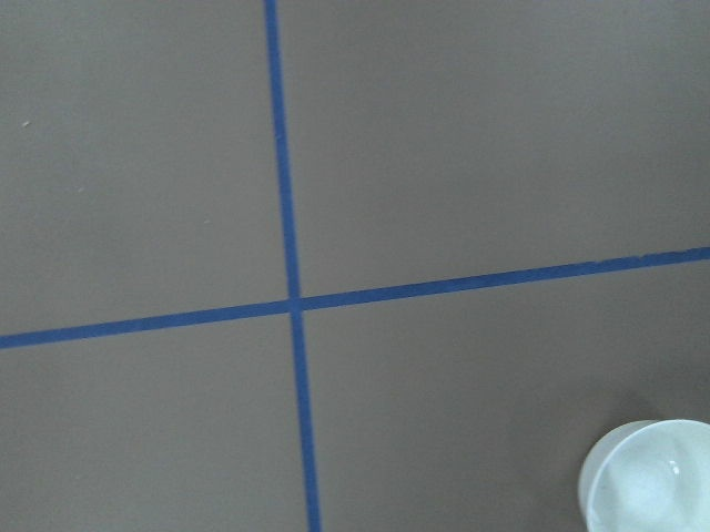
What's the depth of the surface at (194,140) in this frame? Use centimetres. 40.5 centimetres
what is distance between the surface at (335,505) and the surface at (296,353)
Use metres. 0.119 metres
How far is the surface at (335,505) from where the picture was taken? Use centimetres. 39.1 centimetres
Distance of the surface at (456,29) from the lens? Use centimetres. 40.6 centimetres
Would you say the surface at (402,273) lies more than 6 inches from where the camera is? yes
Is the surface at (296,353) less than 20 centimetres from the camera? no
